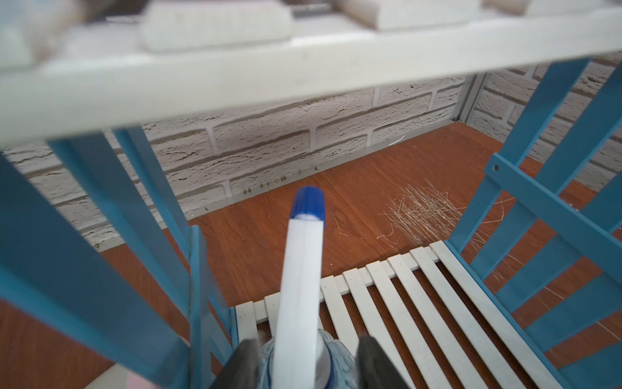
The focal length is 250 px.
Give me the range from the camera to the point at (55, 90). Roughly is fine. Looks like 4 centimetres.
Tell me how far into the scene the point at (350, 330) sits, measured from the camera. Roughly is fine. 26 centimetres, roughly.
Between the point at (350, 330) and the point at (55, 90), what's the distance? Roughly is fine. Straight line: 28 centimetres.
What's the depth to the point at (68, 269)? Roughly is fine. Depth: 6 centimetres.
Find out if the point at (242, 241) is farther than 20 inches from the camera No.
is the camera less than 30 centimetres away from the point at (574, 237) Yes.
